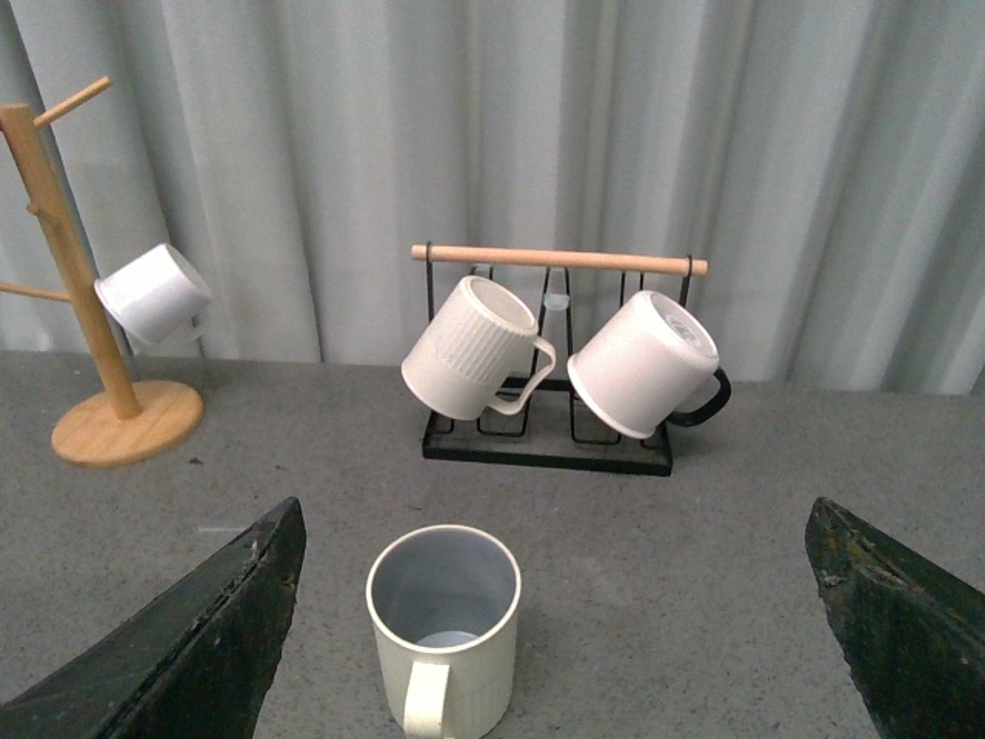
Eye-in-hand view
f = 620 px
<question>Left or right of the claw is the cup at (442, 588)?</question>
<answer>From what I can see, left.</answer>
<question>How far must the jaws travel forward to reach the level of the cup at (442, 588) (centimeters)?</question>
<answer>That'd be 18.7 centimeters.</answer>
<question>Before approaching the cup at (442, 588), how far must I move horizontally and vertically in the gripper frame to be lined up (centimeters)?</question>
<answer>Move the gripper 4.0 centimeters to the left and 23.5 centimeters down.</answer>
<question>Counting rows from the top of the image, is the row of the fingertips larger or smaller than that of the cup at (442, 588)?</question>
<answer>The row number is smaller for the fingertips.</answer>
